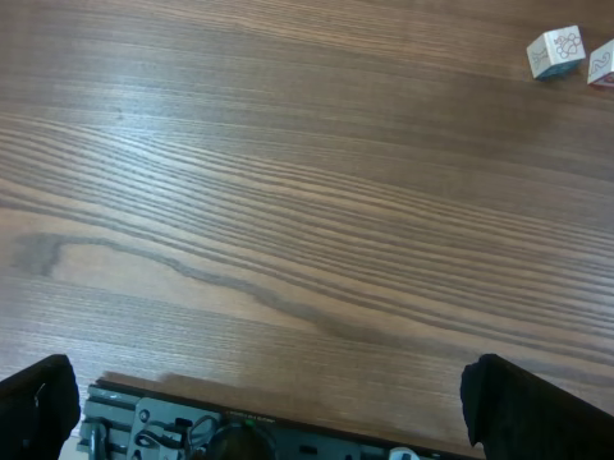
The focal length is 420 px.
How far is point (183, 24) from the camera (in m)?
0.40
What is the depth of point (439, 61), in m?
0.39
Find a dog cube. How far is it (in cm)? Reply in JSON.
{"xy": [555, 53], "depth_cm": 36.0}
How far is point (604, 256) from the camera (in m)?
0.38
